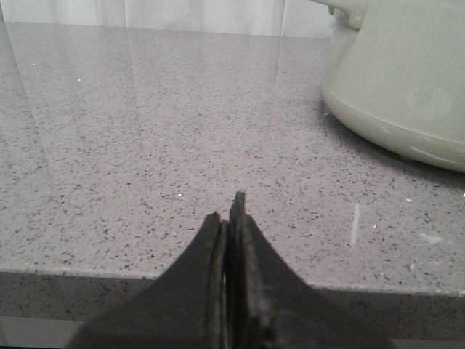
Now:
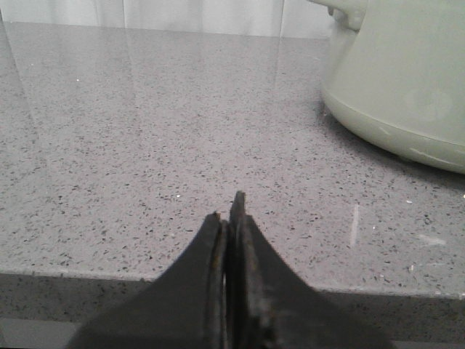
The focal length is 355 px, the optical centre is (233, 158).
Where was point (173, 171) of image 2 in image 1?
[174, 170]
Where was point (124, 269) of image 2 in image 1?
[126, 267]
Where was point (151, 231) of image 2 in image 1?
[153, 230]
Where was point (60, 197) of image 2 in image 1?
[62, 196]
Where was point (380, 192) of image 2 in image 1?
[380, 191]
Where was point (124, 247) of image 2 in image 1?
[126, 246]
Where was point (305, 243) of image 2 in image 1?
[306, 241]
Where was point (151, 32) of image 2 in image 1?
[152, 31]
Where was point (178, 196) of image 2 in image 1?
[179, 195]
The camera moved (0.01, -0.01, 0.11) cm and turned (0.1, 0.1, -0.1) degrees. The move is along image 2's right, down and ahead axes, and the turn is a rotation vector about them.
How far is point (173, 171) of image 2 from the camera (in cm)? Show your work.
In image 1: (174, 170)
Lens distortion: small
Without the rotation = (174, 170) rotated by (-0.1, -0.1, 0.1) degrees = (173, 171)
Parallax in x = 173 - 173 = 0 px, too small to triangulate
Depth by eye ~ 27.1 cm
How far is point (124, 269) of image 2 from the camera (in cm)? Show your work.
In image 1: (126, 267)
Lens distortion: small
Without the rotation = (126, 267) rotated by (-0.1, -0.1, 0.1) degrees = (125, 268)
Parallax in x = 125 - 124 = 1 px, too small to triangulate
Depth by eye ~ 18.6 cm
